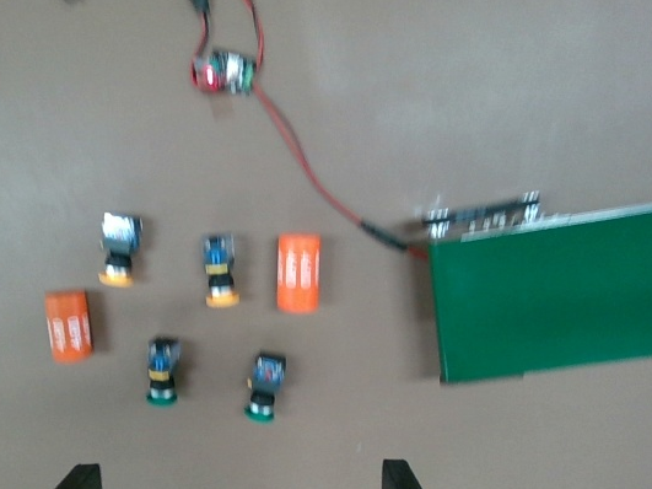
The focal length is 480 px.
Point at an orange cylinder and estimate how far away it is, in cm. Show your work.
Pixel: (297, 251)
Opposite edges: (298, 234), (298, 312)
Span in the image = 312 - 234 = 78 px
True span ≈ 8.5 cm
Distance = focal length * true span / span in the image = 480 * 8.5 / 78 = 52.3 cm
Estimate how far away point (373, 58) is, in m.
0.497
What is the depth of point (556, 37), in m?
0.478
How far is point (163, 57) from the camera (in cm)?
51.3
